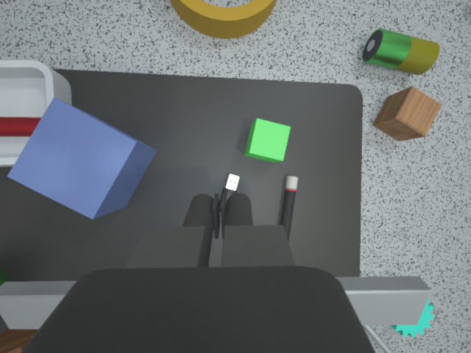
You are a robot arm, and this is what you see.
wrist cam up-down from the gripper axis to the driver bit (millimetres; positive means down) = 151
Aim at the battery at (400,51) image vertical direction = up
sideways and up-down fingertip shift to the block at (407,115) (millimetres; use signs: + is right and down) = [141, -36]
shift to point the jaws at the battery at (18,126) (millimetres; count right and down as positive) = [-147, -32]
